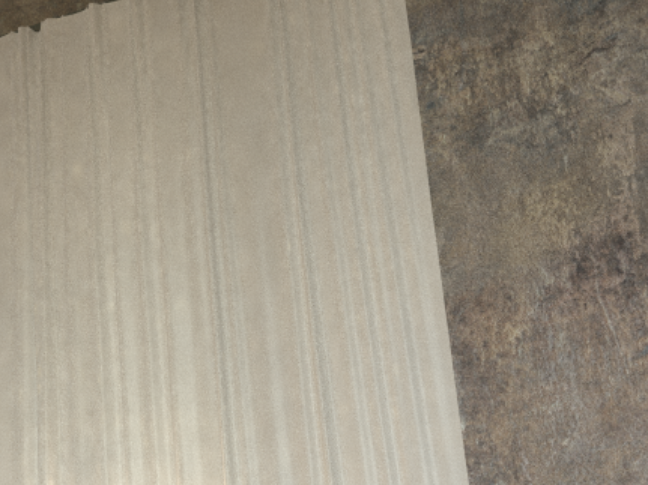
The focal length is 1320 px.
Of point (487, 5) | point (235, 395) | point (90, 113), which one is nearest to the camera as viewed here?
point (235, 395)

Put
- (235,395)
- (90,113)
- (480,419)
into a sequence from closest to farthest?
(480,419) < (235,395) < (90,113)

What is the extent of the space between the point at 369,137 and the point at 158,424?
2.46 meters

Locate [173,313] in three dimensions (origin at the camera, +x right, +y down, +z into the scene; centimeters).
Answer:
(-104, 50, 943)

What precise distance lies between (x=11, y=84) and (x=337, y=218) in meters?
3.18

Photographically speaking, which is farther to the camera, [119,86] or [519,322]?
[119,86]

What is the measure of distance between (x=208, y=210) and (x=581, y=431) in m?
3.16

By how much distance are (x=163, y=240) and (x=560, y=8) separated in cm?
322

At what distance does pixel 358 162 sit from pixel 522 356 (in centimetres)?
188

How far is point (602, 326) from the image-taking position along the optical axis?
839 cm

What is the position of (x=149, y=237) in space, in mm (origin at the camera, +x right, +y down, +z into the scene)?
(-1237, -11, 9828)

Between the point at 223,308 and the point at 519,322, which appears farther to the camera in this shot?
the point at 223,308

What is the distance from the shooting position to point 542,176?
904 cm

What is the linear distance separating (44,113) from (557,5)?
3950mm

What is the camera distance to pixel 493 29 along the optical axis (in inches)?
383

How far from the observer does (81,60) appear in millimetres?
10798

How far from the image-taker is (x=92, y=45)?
10852mm

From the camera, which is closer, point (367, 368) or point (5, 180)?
point (367, 368)

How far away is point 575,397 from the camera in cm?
823

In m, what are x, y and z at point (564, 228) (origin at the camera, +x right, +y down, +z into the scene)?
(1.58, -0.10, 8.80)

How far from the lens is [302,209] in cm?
940

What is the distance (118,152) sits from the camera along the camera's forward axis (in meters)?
10.3

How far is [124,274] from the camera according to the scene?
9.74m
